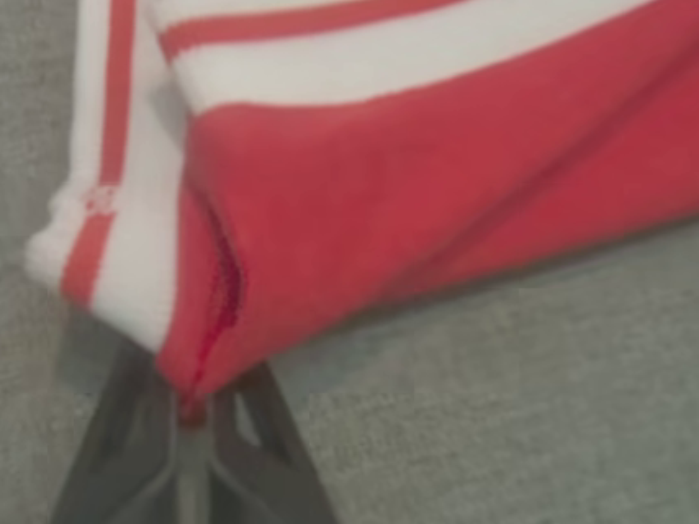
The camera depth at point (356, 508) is 111 millimeters.
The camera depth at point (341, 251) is 101 millimeters.
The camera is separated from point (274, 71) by 111 millimeters.
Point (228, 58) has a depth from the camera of 109 millimeters.
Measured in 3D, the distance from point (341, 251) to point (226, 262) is 14 millimeters.
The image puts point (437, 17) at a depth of 119 millimeters.
